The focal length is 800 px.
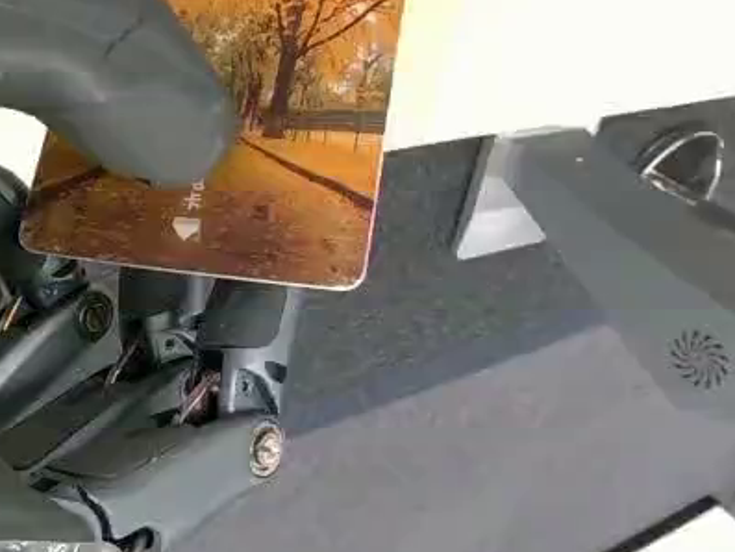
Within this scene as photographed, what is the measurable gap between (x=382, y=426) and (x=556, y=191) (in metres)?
0.730

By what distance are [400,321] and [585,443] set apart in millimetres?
1176

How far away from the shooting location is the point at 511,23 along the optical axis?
1.077 ft

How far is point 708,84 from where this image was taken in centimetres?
43.8

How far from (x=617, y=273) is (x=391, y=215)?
41.3cm

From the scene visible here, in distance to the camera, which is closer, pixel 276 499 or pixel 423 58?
pixel 423 58

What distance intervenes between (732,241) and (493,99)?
4.022ft

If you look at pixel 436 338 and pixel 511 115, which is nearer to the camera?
pixel 511 115

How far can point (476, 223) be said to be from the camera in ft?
5.549

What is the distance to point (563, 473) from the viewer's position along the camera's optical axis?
2.710 m

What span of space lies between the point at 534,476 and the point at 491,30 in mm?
2424

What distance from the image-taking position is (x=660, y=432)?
118.13 inches

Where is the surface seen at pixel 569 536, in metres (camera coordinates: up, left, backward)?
(-0.928, -0.696, -3.048)

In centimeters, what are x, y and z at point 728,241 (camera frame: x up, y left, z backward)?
(5.9, -58.2, -144.3)

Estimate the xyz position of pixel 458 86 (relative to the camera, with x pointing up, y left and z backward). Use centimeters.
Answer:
(7.6, -3.4, -33.0)

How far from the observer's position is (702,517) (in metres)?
3.524

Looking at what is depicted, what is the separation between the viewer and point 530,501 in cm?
267.9

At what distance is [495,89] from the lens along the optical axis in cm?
34.4

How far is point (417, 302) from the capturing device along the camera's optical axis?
1.779m

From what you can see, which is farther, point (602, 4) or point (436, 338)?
point (436, 338)

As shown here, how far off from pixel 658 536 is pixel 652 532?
2.5 cm
